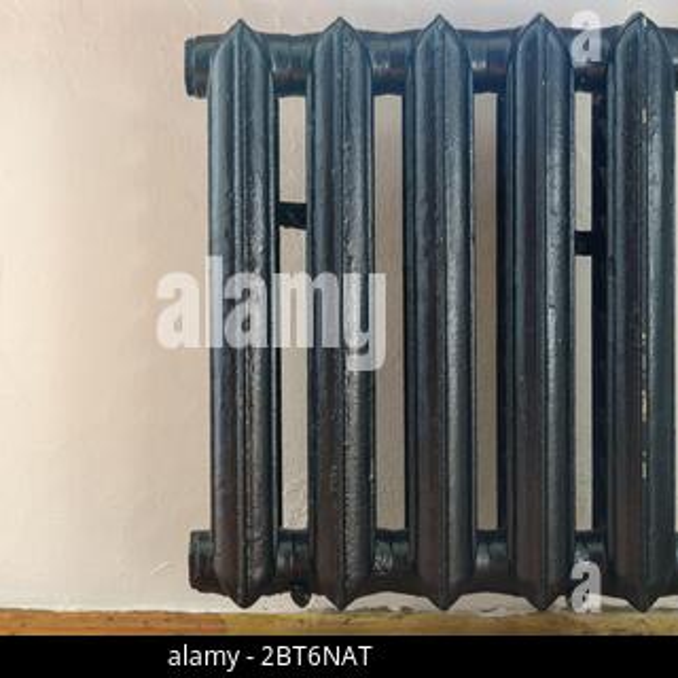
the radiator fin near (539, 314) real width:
0.07 m
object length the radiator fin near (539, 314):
0.58 m
